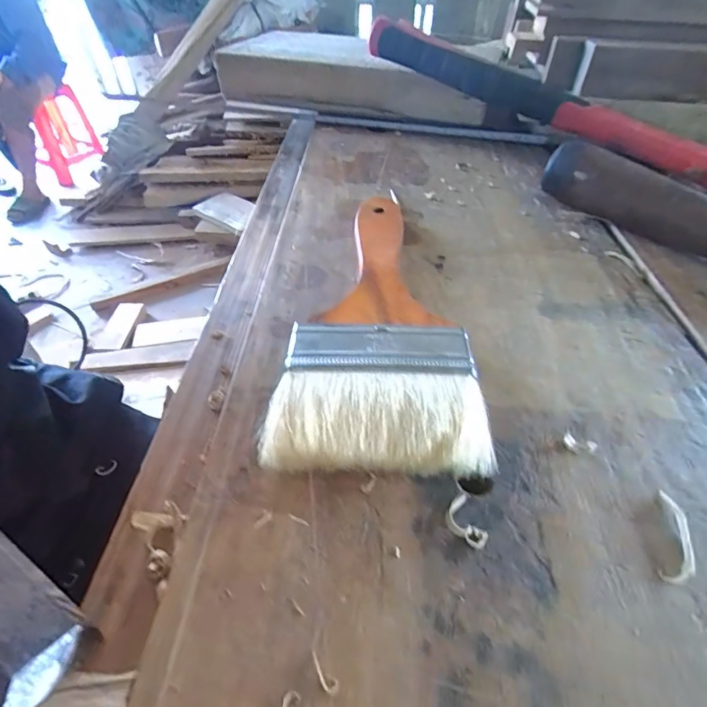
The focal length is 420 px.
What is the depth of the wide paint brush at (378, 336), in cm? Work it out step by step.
Opposite edges: (376, 197), (376, 470)
Real size across the line of sight ≈ 12.8 cm
Apparent size = 470 - 197 = 273 px
Distance = focal length * real size / apparent size = 420 * 12.8 / 273 = 19.7 cm
